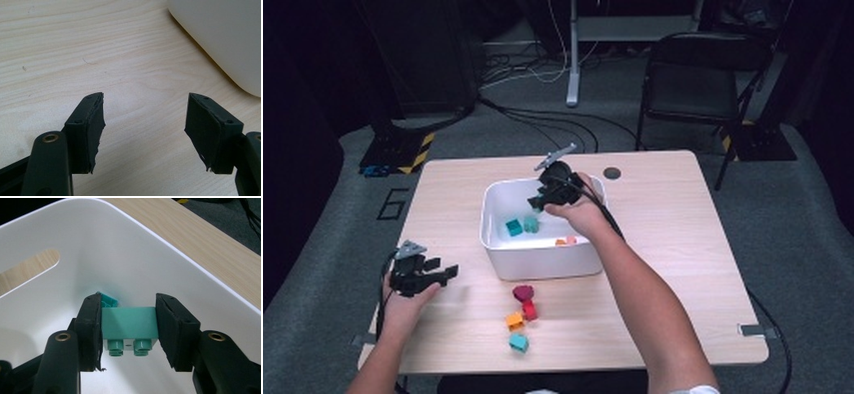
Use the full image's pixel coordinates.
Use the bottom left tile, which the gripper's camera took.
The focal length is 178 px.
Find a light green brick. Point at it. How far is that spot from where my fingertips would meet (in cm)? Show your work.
Where the fingertips would meet: pixel (127, 306), depth ≈ 11.2 cm
Light green brick: pixel (128, 322), depth ≈ 9.5 cm
Ahead = object depth - fingertip depth = 9.5 - 11.2 = -1.7 cm
Right of the fingertips ≈ -0.1 cm
Down from the fingertips ≈ 0.8 cm
Total distance = sqrt(ahead^2 + right^2 + down^2) = sqrt((-1.7)^2 + (-0.1)^2 + 0.8^2) = 1.9 cm
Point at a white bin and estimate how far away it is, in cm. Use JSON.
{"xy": [200, 269], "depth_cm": 10.7}
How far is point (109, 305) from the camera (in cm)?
23.5
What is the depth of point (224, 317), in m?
0.112
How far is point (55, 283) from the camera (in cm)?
20.7
